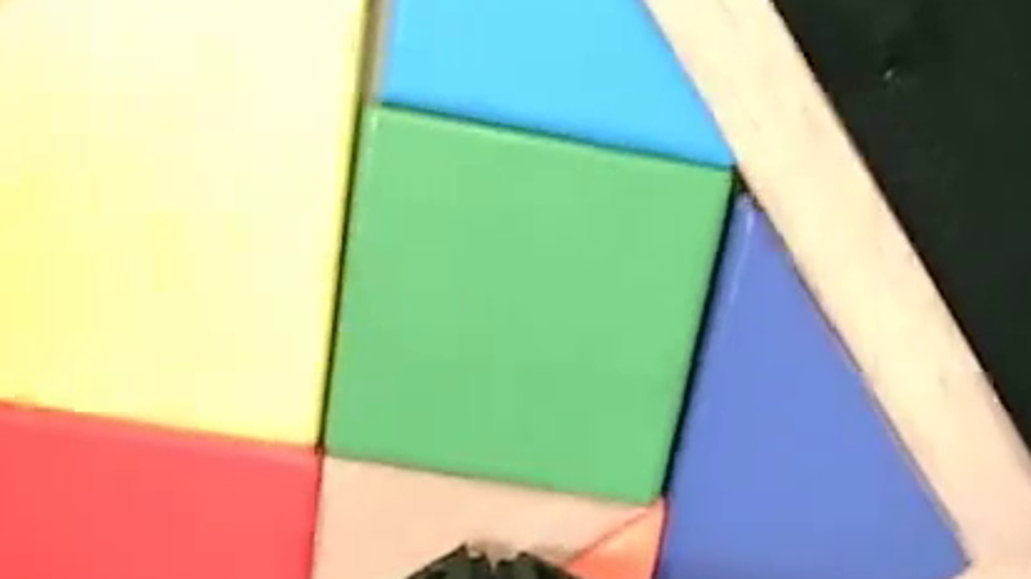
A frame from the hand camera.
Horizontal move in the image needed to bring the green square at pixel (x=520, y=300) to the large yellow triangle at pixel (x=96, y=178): left.
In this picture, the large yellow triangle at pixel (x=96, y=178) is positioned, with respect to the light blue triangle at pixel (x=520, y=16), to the left.
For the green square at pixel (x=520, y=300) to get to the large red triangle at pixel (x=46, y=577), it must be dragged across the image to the left.
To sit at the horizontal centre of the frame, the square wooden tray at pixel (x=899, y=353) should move left.
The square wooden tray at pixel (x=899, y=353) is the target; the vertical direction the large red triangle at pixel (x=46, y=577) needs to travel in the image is up.
